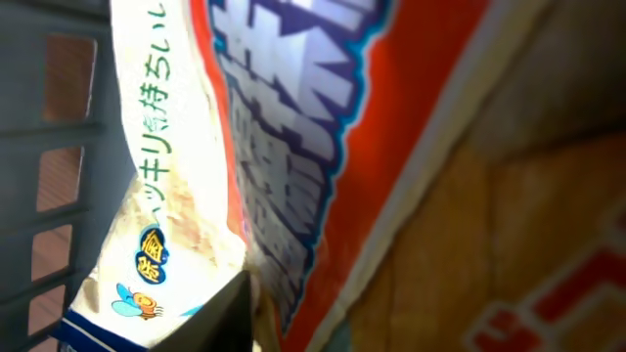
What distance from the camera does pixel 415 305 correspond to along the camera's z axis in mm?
60
